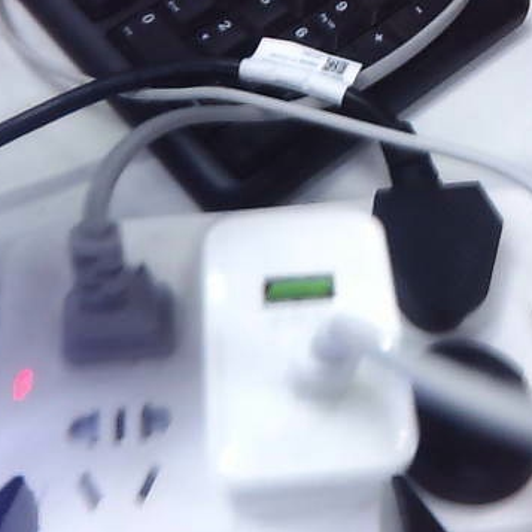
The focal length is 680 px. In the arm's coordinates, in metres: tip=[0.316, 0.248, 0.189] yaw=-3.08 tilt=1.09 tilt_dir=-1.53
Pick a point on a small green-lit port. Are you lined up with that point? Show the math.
Small green-lit port: pixel (291, 286)
Spot straight below the gripper: (210, 497)
Offset right in the image ≈ 0.011 m
Offset up in the image ≈ 0.031 m
Image right, in the arm's axes = (cos(yaw), sin(yaw)) = (cos(-3.08), sin(-3.08)) = (-0.998, -0.062)
Image up, in the arm's axes = (-sin(yaw), cos(yaw)) = (0.062, -0.998)
Move = offset right × image right + offset up × image up = 0.011 × (-0.998, -0.062) + 0.031 × (0.062, -0.998) = (-0.009, -0.032) m
Target = tip + move = (0.316, 0.248) + (-0.009, -0.032) = (0.307, 0.216) m
Distance to move = √((-0.009)² + (-0.032)²) = 0.033 m
Lined up (within 0.02 m)? 0.033 ≥ 0.02, so no
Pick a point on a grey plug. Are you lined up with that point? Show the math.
Grey plug: pixel (116, 319)
Spot straight below the gripper: (210, 497)
Offset right in the image ≈ -0.027 m
Offset up in the image ≈ 0.046 m
Image right, in the arm's axes = (cos(yaw), sin(yaw)) = (cos(-3.08), sin(-3.08)) = (-0.998, -0.062)
Image up, in the arm's axes = (-sin(yaw), cos(yaw)) = (0.062, -0.998)
Move = offset right × image right + offset up × image up = -0.027 × (-0.998, -0.062) + 0.046 × (0.062, -0.998) = (0.030, -0.044) m
Target = tip + move = (0.316, 0.248) + (0.030, -0.044) = (0.346, 0.204) m
Distance to move = √(0.030² + (-0.044)²) = 0.053 m
Lined up (within 0.02 m)? 0.053 ≥ 0.02, so no
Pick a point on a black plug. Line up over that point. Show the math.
Black plug: pixel (444, 227)
Spot straight below the gripper: (210, 497)
Offset right in the image ≈ 0.054 m
Offset up in the image ≈ 0.072 m
Image right, in the arm's axes = (cos(yaw), sin(yaw)) = (cos(-3.08), sin(-3.08)) = (-0.998, -0.062)
Image up, in the arm's axes = (-sin(yaw), cos(yaw)) = (0.062, -0.998)
Move = offset right × image right + offset up × image up = 0.054 × (-0.998, -0.062) + 0.072 × (0.062, -0.998) = (-0.049, -0.075) m
Target = tip + move = (0.316, 0.248) + (-0.049, -0.075) = (0.267, 0.173) m
Distance to move = √((-0.049)² + (-0.075)²) = 0.090 m
Already lined up (within 0.02 m)? 0.090 ≥ 0.02, so no
